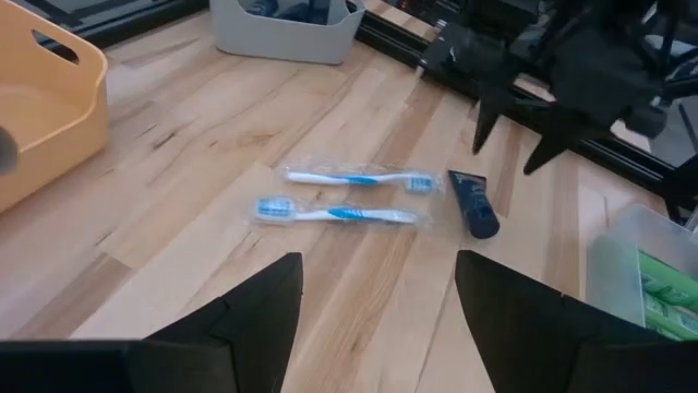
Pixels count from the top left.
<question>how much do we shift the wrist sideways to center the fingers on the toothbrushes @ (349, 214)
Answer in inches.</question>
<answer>0.5 inches to the left</answer>
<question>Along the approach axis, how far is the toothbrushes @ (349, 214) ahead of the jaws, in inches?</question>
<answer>approx. 8.3 inches</answer>
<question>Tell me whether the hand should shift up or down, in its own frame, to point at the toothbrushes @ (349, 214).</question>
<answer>down</answer>
